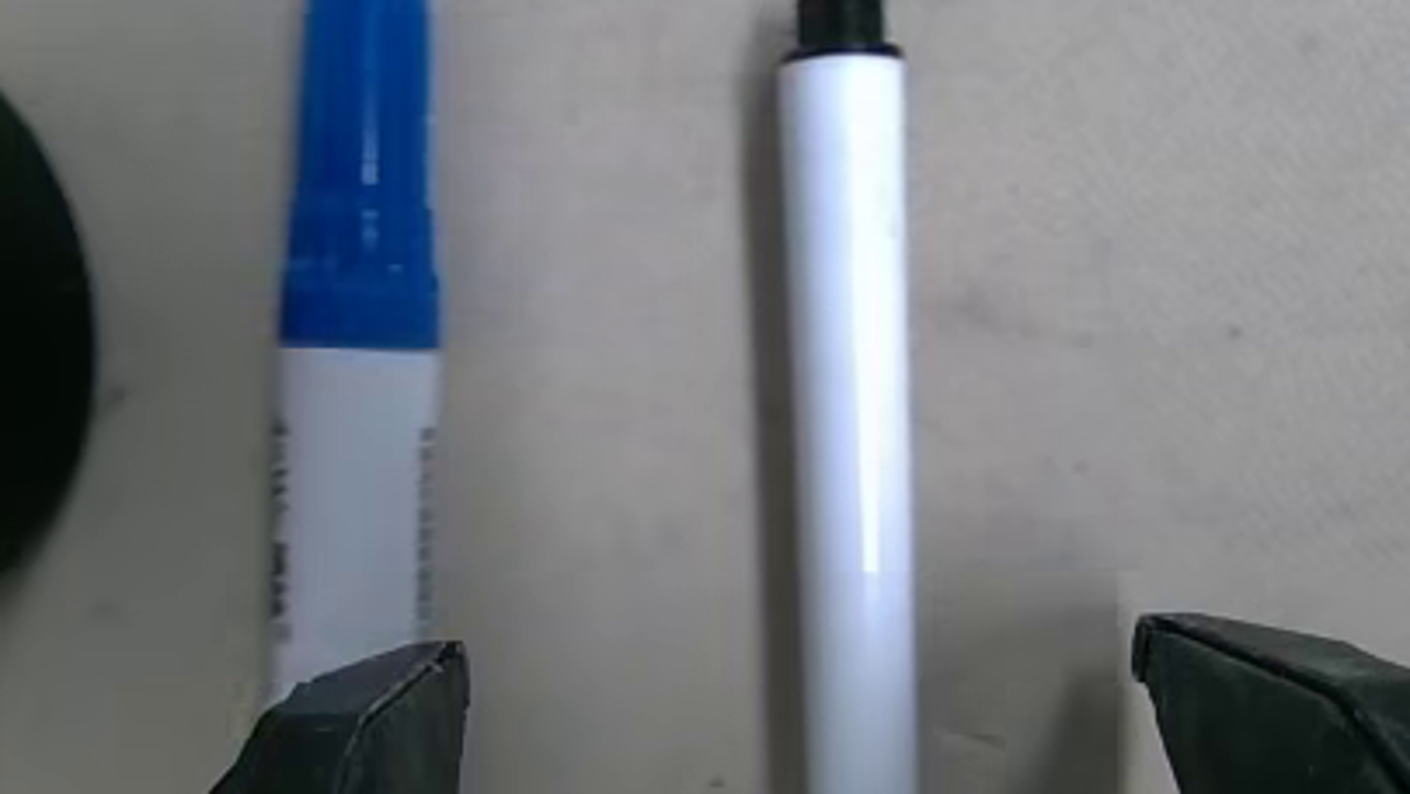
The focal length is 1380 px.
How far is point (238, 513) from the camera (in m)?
0.121
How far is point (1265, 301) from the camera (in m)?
0.105
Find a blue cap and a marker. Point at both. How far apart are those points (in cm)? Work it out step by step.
Blue cap: pixel (360, 238), depth ≈ 10.4 cm
Marker: pixel (360, 308), depth ≈ 10.4 cm
Offset across the image ≈ 0.5 cm
Depth offset = 10.4 - 10.4 = 0.0 cm
Distance = √(offset across the image² + depth offset²) = √(0.5² + 0.0²) = 0.5 cm
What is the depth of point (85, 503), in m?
0.123
